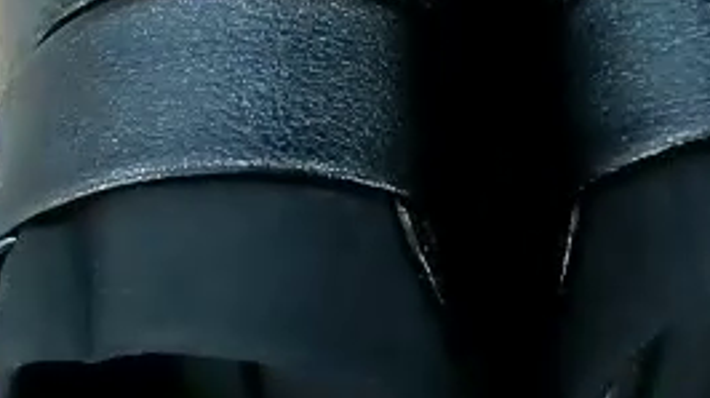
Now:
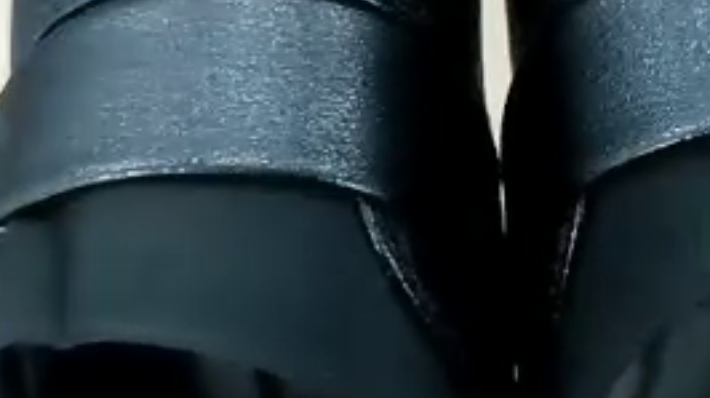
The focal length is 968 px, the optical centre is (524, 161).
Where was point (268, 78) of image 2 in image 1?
moved
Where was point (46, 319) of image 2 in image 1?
on the gripper
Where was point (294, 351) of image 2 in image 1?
on the gripper
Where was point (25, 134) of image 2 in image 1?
on the gripper
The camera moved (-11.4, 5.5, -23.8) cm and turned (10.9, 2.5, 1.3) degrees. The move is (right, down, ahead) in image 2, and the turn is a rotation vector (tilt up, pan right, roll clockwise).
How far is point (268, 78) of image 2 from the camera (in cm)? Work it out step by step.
In image 1: it moved, so can't triangulate
Depth ≈ 10.2 cm
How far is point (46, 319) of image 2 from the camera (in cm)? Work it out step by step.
In image 1: it moves with the camera, so can't triangulate
Depth ≈ 9.2 cm
